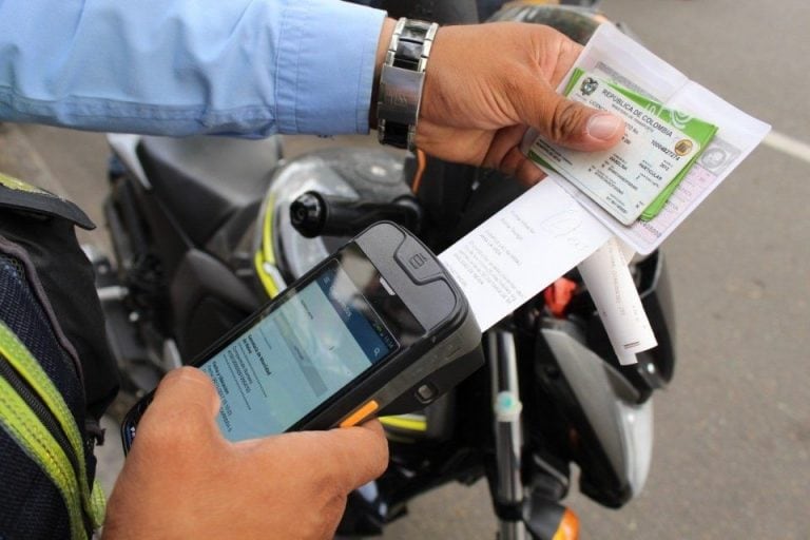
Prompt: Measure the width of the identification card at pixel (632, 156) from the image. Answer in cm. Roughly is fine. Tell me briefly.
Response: The span of the identification card at pixel (632, 156) from edge to edge is 9 cm.

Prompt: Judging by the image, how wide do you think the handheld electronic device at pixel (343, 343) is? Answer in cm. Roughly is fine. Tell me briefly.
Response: The true width of the handheld electronic device at pixel (343, 343) is 8 cm.

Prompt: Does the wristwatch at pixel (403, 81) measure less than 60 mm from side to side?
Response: yes

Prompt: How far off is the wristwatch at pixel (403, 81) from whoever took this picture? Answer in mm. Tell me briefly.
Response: From the lens, the wristwatch at pixel (403, 81) is about 632 mm away.

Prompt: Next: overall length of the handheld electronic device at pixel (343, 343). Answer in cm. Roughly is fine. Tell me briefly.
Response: End to end, the handheld electronic device at pixel (343, 343) spans about 19 cm.

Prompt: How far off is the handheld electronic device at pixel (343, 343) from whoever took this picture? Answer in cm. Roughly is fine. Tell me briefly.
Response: The depth of the handheld electronic device at pixel (343, 343) is 57 cm.

